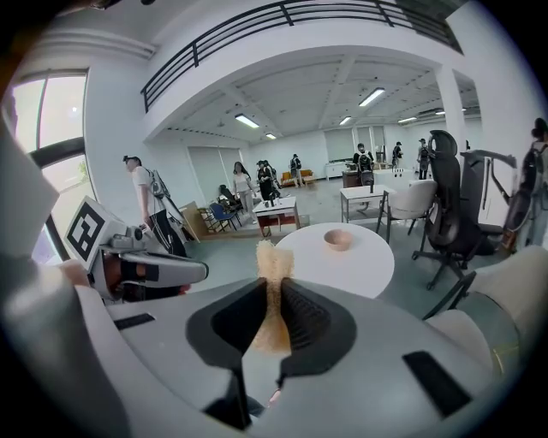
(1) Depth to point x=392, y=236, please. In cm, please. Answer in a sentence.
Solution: From the viewpoint of this photo, point x=392, y=236 is 125.5 cm away.
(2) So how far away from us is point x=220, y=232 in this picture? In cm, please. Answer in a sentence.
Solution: The z-distance from the camera to point x=220, y=232 is 308.5 cm.
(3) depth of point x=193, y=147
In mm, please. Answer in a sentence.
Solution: Looking through the camera, point x=193, y=147 is about 3166 mm away.
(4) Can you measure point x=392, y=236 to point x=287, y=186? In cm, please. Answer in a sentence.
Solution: From point x=392, y=236 to point x=287, y=186 it is 518.0 cm.
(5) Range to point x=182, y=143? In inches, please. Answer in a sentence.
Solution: The camera sees point x=182, y=143 at a depth of 107.9 in.
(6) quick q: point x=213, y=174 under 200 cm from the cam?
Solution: no
